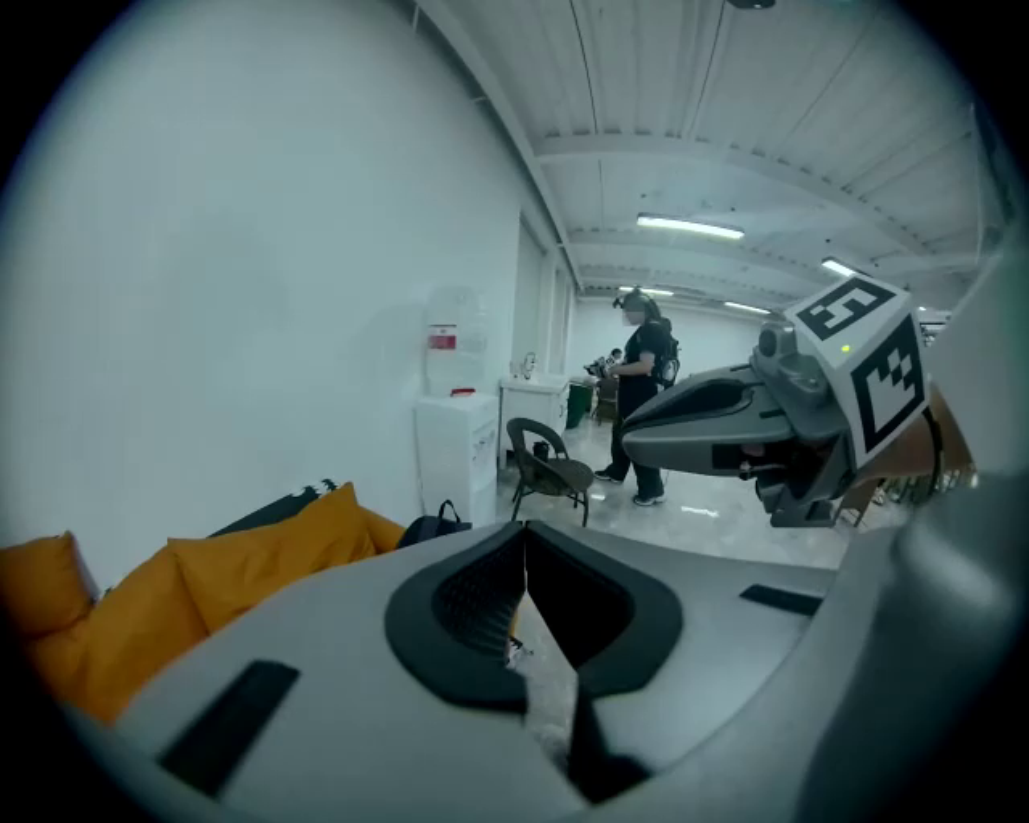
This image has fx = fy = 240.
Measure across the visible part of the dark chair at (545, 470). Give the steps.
True size: about 44.4 cm
Endpoints: (517, 468), (594, 475)
Apparent size = sqrt((594 - 517)^2 + (475 - 468)^2) = 77 px
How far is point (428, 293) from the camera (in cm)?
103.8
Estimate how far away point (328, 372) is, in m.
0.663
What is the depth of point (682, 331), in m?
4.363
